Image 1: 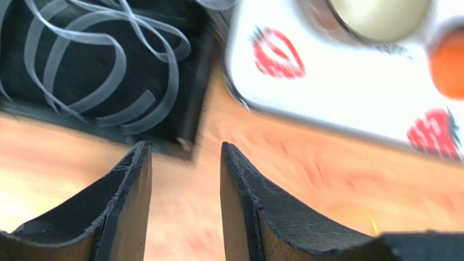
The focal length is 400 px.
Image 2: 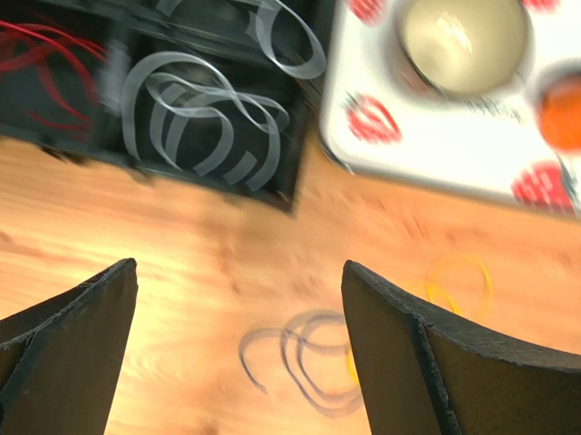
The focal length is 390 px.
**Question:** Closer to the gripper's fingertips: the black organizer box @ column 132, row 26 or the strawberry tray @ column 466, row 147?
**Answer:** black organizer box

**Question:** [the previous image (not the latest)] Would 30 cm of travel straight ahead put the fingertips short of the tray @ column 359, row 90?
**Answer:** no

